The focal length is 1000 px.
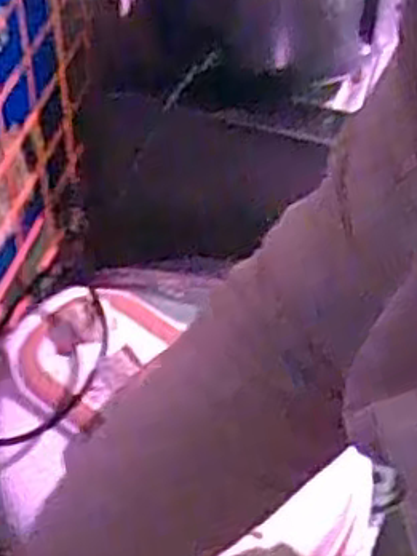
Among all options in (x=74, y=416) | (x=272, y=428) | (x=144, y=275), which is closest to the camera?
(x=272, y=428)

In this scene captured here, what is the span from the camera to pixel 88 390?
2.209ft

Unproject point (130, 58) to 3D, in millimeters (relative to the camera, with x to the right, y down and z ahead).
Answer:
(-63, -177, 805)

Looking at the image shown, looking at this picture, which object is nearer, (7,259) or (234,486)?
(234,486)

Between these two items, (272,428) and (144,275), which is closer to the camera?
(272,428)

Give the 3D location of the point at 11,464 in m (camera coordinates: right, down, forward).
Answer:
(-0.131, 0.124, 0.669)

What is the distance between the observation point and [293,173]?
2.482ft

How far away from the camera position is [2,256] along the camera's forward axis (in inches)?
30.87

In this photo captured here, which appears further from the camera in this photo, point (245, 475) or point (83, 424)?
point (83, 424)

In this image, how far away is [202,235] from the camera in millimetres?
763

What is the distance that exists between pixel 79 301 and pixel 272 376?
28.5 centimetres

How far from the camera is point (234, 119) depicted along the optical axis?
2.488 feet

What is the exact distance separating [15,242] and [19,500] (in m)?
0.21

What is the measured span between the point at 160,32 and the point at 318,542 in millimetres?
418

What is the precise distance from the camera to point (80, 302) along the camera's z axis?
721mm

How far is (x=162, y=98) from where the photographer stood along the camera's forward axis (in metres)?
0.74

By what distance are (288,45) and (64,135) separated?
0.19 metres

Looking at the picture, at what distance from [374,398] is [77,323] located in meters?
0.40

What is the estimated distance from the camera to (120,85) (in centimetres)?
81.4

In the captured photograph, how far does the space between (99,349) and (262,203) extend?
170 mm

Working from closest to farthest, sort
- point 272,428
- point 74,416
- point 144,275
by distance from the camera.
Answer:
point 272,428
point 74,416
point 144,275

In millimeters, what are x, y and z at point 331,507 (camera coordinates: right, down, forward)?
(80, 150, 653)

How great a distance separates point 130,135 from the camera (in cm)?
85.0
